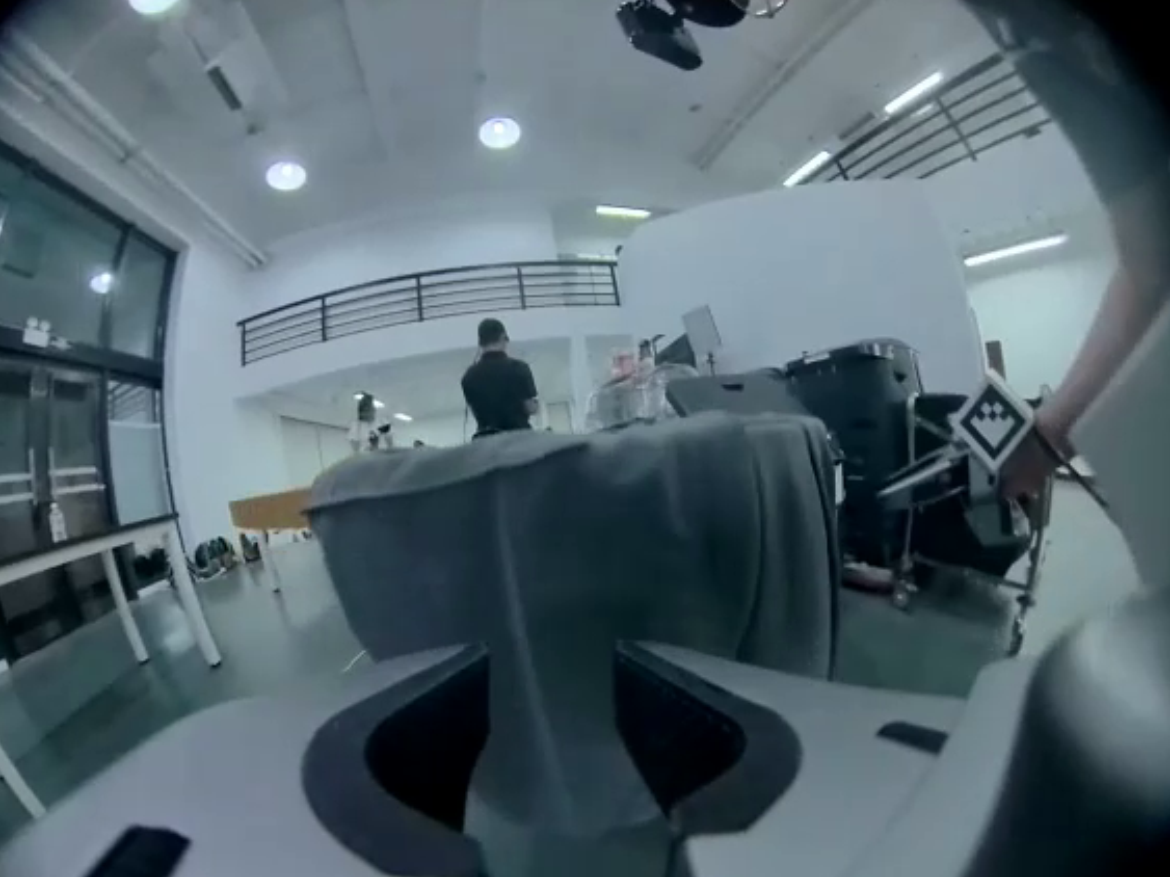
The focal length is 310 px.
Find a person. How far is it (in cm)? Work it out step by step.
Location: (495, 389)
Edges: (463, 385), (529, 368)
Size in pixels = sqrt((529 - 463)^2 + (385 - 368)^2) = 68 px
True size ≈ 41.1 cm
Distance = focal length * true size / size in pixels = 310 * 41.1 / 68 = 187.4 cm
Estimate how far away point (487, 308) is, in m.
4.189
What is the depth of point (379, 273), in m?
3.853
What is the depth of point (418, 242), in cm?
390.8
